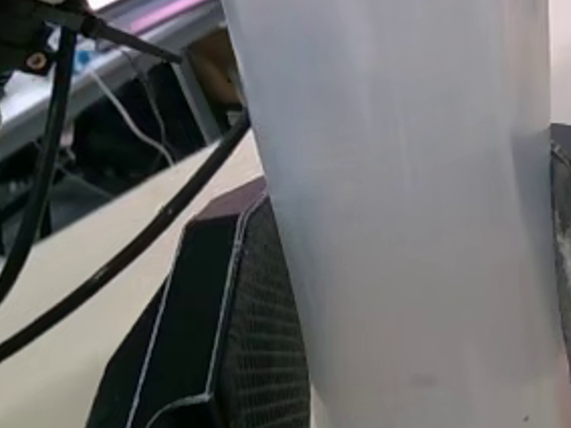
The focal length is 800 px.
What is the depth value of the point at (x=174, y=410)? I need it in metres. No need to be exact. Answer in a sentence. By my estimate, the point at (x=174, y=410) is 0.06m from the camera.
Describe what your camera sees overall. A big, pale, frosted-looking object fills much of the view, with dark angular parts on both sides of it. A cable runs across the left over a light-coloured surface. The background at the upper left is cluttered, with thin wires and a grey frame or shelf.
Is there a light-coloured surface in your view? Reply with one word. Yes
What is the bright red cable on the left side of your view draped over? The cable is black, not red.
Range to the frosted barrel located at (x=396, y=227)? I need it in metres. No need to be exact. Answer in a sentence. The depth of the frosted barrel located at (x=396, y=227) is 0.08m.
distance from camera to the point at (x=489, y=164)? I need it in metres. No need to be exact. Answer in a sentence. The range from the camera to the point at (x=489, y=164) is 0.08m.
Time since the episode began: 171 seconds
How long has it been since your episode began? It has been 171 seconds since the episode began.
